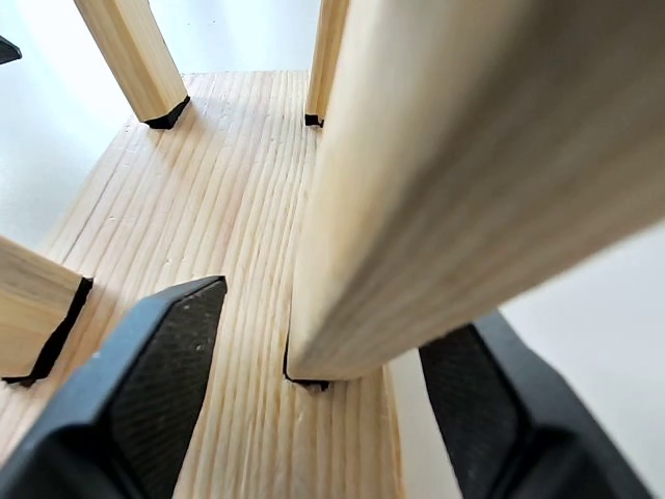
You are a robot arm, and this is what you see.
What depth would a depth sensor at the camera report for the leaning leg seen at (436, 155) (cm)? A rough figure will do. Format: JSON
Answer:
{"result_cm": 3}
Could you estimate how far point (422, 162) is from the camera (cm)? A rough figure will do. Format: JSON
Answer:
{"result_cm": 3}
closest to cam between point (103, 289) and point (181, 314)? Format: JSON
Answer:
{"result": "point (181, 314)"}
7 cm: is point (114, 62) farther than that from the camera? Format: JSON
Answer:
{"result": true}
From where the camera stands, is point (233, 397) or point (73, 247) closer? Format: JSON
Answer:
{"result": "point (233, 397)"}
